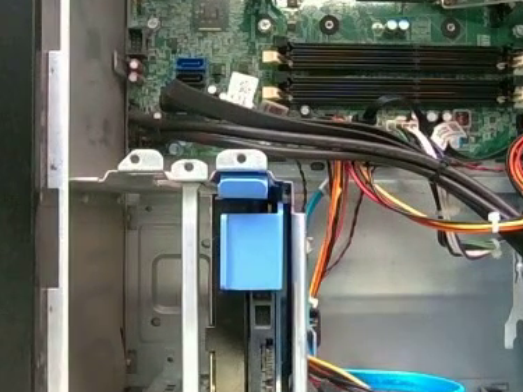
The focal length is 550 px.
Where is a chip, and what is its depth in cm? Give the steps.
Position in the image: (208, 7)
Edge pixels: (193, 13), (228, 13)
Span in pixels = 228 - 193 = 35 px
Actual span ~ 2.1 cm
Depth = focal length * actual span / span in pixels = 550 * 2.1 / 35 = 33.0 cm
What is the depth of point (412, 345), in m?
0.351
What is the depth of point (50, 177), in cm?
17.5
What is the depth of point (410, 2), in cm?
33.6
